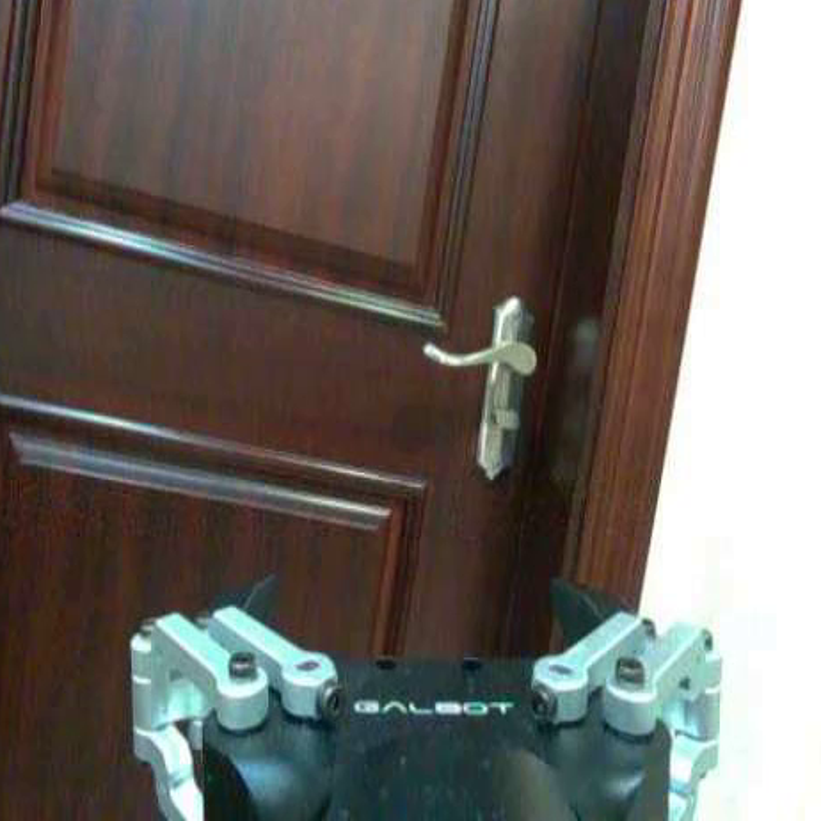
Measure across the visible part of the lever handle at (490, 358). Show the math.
Physical size ≈ 11.8 cm
Endpoints: (430, 358), (535, 358)
Size in the image = 535 - 430 = 105 px
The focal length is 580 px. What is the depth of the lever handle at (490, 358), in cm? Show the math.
Depth = focal length × physical size / size in the image = 580 × 11.8 / 105 = 65.2 cm
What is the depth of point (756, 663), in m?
0.616
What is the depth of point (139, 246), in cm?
58.3
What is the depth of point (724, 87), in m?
0.552
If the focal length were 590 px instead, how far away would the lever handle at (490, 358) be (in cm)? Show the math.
Depth = focal length × physical size / size in the image = 590 × 11.8 / 105 = 66.3 cm
